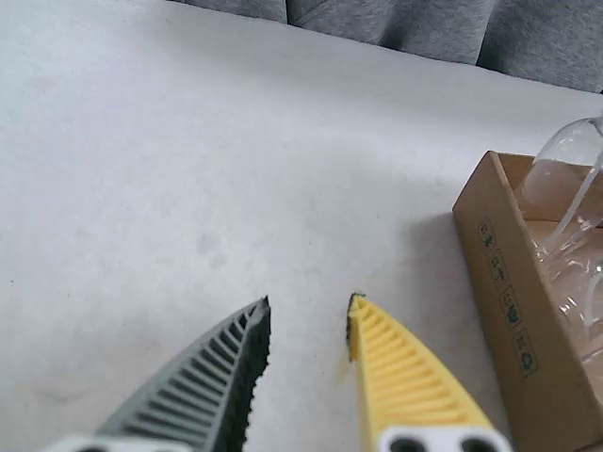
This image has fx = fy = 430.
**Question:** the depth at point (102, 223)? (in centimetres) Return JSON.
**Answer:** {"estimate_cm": 20.9}

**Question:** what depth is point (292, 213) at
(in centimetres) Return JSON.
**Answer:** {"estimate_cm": 23.7}

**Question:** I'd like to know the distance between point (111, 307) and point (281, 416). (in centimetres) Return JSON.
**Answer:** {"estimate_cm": 8.7}

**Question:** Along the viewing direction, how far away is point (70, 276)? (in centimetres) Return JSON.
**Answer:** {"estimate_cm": 19.2}

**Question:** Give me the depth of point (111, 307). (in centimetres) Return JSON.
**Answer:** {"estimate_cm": 18.7}

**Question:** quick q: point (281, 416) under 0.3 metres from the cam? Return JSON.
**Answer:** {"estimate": true}

